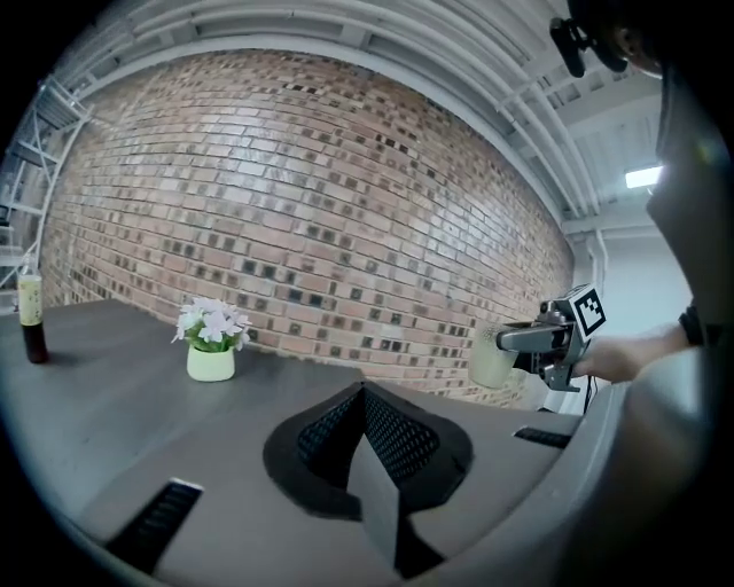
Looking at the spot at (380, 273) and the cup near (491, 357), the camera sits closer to the cup near (491, 357).
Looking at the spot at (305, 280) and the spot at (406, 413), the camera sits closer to the spot at (406, 413).
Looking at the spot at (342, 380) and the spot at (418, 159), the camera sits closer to the spot at (342, 380).
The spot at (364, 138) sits 62.2 cm from the camera.
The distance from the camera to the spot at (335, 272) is 63.6 cm.
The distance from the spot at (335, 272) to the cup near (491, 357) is 54.9 cm.
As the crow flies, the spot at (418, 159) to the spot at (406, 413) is 97.8 cm.
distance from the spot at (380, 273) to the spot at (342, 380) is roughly 42.4 cm
